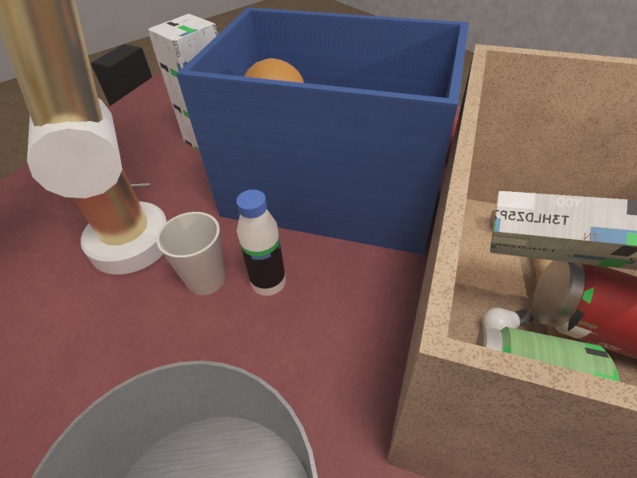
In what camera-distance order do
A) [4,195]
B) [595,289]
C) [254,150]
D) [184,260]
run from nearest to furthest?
[595,289]
[184,260]
[254,150]
[4,195]

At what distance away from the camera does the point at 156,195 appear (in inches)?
25.90

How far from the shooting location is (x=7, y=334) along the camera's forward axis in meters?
0.498

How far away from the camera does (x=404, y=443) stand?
334mm

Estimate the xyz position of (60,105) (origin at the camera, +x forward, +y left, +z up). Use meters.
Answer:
(0.401, 0.249, 0.128)

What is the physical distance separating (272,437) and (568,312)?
1.012 feet

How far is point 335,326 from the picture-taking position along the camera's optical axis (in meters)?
0.488

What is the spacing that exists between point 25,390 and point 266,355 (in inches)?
10.28

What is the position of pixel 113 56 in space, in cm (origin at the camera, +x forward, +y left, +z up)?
(198.3, 97.6, 86.6)

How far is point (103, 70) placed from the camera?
195.1 cm

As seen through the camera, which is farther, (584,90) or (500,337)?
(584,90)

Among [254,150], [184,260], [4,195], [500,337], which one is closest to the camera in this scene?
[500,337]

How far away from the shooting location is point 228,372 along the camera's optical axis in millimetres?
341

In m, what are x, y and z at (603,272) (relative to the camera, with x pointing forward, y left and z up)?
(0.401, -0.274, -0.033)

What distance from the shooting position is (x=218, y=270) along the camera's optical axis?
0.506m

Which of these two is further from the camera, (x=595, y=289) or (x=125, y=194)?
(x=125, y=194)

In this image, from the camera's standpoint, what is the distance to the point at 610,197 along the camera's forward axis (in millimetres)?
545

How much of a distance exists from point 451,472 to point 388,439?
7.0 centimetres

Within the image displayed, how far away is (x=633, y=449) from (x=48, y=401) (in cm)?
50.8

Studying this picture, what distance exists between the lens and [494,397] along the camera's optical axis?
0.234 m

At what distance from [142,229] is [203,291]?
125mm

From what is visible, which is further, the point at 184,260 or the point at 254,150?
the point at 254,150

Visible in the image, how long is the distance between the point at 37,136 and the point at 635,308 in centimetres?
59.2
